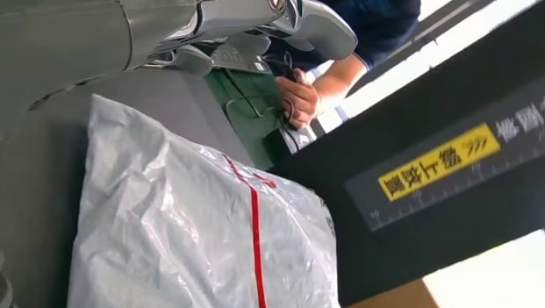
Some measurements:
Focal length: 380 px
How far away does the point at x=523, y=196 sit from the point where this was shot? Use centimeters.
29.3 centimeters
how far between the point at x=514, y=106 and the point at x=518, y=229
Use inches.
3.7 inches
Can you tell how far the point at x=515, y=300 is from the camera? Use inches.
96.6 inches
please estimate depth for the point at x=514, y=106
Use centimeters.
28.9 centimeters
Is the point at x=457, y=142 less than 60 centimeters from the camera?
Yes
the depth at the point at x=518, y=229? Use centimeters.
29.7 centimeters
